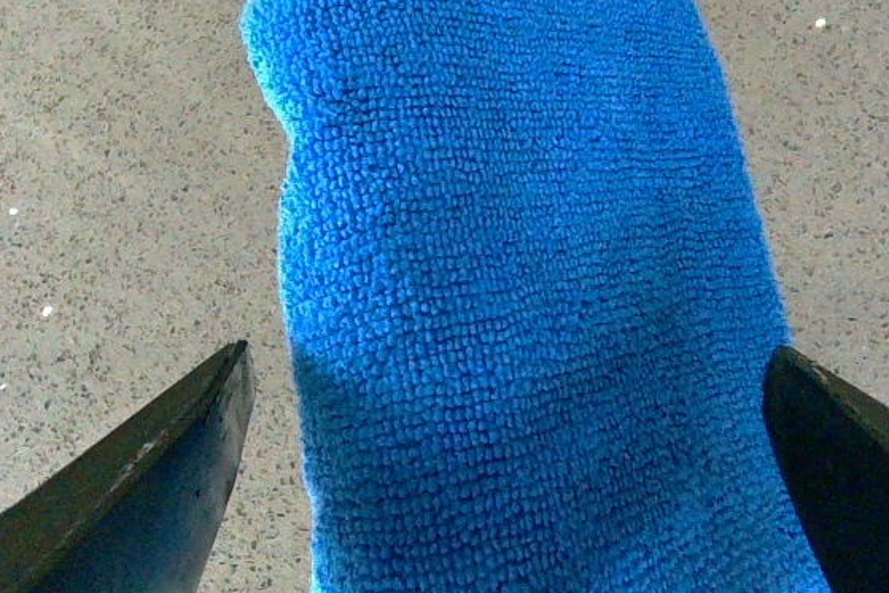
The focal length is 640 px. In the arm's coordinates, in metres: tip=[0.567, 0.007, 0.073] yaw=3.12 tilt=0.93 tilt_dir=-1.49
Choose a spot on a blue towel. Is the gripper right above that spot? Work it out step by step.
Blue towel: pixel (531, 302)
Where the gripper would land: (500, 370)
Offset right in the image: about 0.006 m
Offset up in the image: about 0.011 m
Image right, in the arm's axes = (cos(yaw), sin(yaw)) = (cos(3.12), sin(3.12)) = (-1.000, 0.022)
Image up, in the arm's axes = (-sin(yaw), cos(yaw)) = (-0.022, -1.000)
Move = offset right * image right + offset up * image up = 0.006 * (-1.000, 0.022) + 0.011 * (-0.022, -1.000) = (-0.006, -0.011) m
Target = tip + move = (0.567, 0.007) + (-0.006, -0.011) = (0.561, -0.004) m
Length of the move = sqrt((-0.006)^2 + (-0.011)^2) = 0.013 m
Lined up (within 0.02 m)? 0.013 < 0.02, so yes
